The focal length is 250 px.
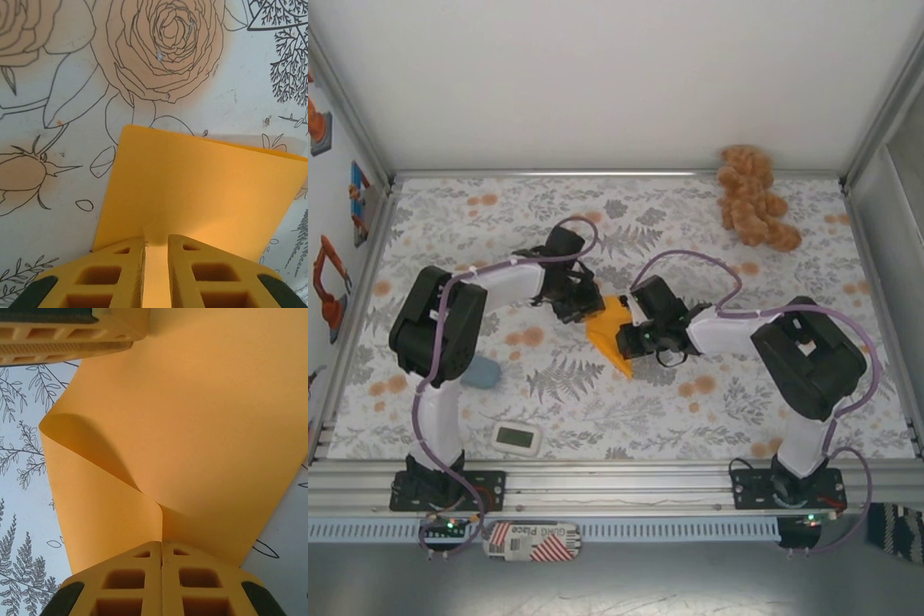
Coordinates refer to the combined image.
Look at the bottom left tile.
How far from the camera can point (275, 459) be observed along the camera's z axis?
0.254 ft

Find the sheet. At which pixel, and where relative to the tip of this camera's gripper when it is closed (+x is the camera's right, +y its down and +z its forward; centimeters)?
[224,417], offset (2.0, -4.9, -1.0)

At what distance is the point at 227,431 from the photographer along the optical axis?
0.083 metres

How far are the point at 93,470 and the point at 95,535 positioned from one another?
2.7 cm

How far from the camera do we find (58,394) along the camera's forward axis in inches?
4.77

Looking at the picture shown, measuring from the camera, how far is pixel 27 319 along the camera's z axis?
54mm

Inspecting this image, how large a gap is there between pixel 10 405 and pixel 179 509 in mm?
108

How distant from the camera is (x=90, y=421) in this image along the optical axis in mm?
109

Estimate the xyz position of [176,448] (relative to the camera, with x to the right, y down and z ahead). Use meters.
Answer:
(0.008, -0.005, 0.092)

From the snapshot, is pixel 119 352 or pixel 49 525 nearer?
pixel 119 352

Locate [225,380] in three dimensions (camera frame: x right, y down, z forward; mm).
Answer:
(24, -27, 83)

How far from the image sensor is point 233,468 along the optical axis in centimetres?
8.3

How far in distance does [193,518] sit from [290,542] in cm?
3.2

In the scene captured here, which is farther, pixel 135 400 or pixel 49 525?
pixel 49 525

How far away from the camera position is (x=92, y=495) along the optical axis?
107mm

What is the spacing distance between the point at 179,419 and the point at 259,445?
0.094 ft

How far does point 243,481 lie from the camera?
8.2 cm

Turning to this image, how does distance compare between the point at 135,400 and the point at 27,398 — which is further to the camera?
the point at 27,398
